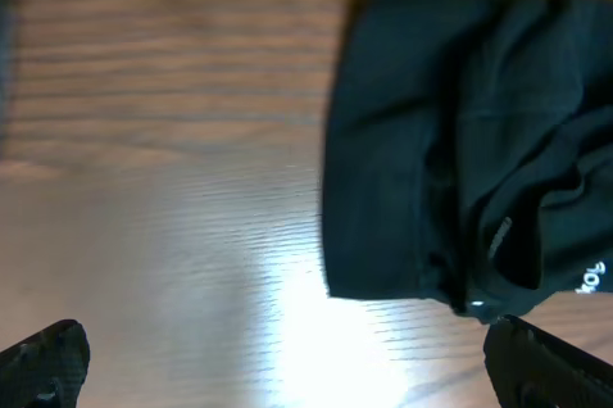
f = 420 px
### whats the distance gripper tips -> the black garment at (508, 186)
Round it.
7in

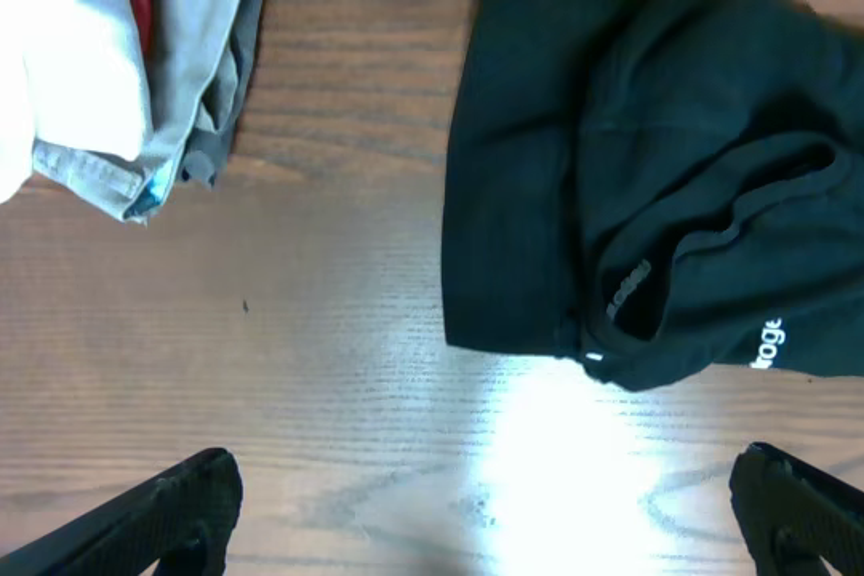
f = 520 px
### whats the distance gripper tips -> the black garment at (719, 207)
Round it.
9in

